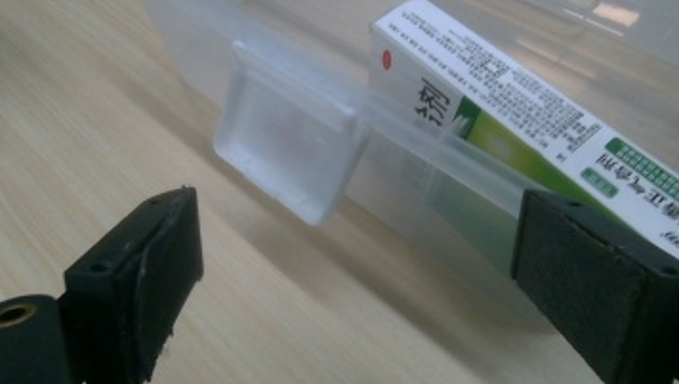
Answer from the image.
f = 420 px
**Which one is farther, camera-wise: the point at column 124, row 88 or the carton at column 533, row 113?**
the point at column 124, row 88

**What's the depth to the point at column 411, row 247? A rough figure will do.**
0.23 m

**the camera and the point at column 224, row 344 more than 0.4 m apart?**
nope

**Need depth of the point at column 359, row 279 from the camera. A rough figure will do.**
0.22 m

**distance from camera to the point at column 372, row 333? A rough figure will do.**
0.21 m

